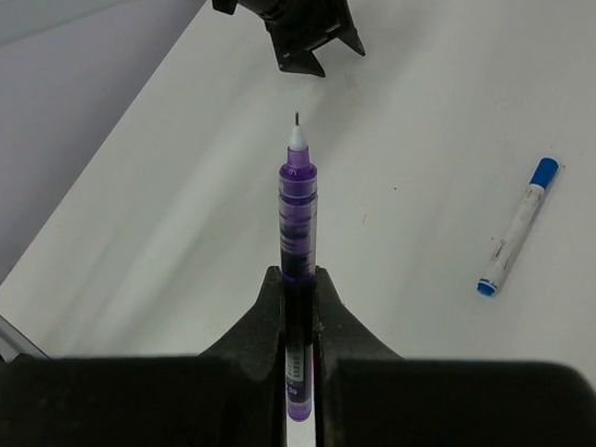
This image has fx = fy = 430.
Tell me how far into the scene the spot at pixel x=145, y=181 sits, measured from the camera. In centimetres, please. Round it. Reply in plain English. Roughly 64 cm.
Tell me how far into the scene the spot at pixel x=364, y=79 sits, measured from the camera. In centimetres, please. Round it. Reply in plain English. Roughly 56 cm.
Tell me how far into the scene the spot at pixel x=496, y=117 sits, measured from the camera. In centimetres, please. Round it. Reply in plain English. Roughly 45 cm.
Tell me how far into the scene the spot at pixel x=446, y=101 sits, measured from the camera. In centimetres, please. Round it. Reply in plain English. Roughly 48 cm.
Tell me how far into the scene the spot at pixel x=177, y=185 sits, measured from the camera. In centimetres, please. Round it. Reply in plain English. Roughly 61 cm.
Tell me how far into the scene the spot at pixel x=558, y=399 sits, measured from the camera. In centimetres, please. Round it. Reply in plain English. Roughly 3 cm.
